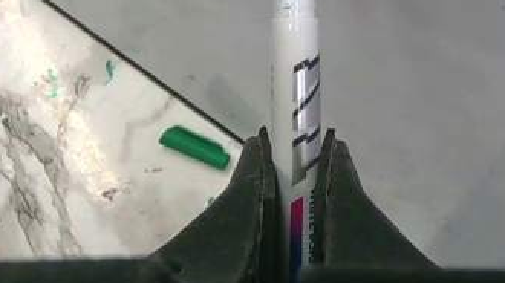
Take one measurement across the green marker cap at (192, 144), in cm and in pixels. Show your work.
Real span ≈ 4.2 cm
Endpoints: (164, 132), (228, 160)
Apparent span = √((228 - 164)² + (160 - 132)²) = 70 px
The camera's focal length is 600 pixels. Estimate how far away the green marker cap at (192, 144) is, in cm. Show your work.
Depth = focal length · real span / apparent span = 600 · 4.2 / 70 = 36.0 cm
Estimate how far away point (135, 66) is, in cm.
37.4
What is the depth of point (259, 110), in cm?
32.3
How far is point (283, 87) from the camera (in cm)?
12.1
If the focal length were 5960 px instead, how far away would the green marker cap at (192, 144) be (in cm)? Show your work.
Depth = focal length · real span / apparent span = 5960 · 4.2 / 70 = 357.6 cm
